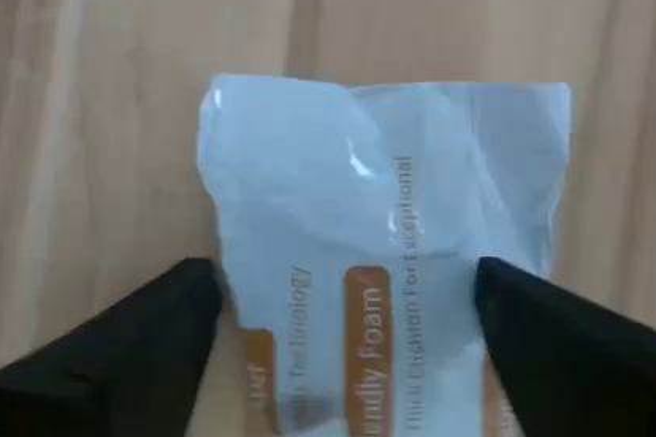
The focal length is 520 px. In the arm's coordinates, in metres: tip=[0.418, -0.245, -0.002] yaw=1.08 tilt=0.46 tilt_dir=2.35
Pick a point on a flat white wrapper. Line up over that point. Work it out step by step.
Flat white wrapper: pixel (385, 269)
Spot straight below the gripper: (349, 284)
Gap right in the image ≈ 0.004 m
Gap up in the image ≈ 0.003 m
Image right, in the arm's axes = (cos(yaw), sin(yaw)) = (cos(1.08), sin(1.08)) = (0.471, 0.882)
Image up, in the arm's axes = (-sin(yaw), cos(yaw)) = (-0.882, 0.471)
Move = gap right × image right + gap up × image up = 0.004 × (0.471, 0.882) + 0.003 × (-0.882, 0.471) = (-0.001, 0.005) m
New position = tip + move = (0.418, -0.245) + (-0.001, 0.005) = (0.417, -0.240) m
Distance to move = √((-0.001)² + 0.005²) = 0.005 m
Lined up already (within 0.02 m)? 0.005 < 0.02, so yes
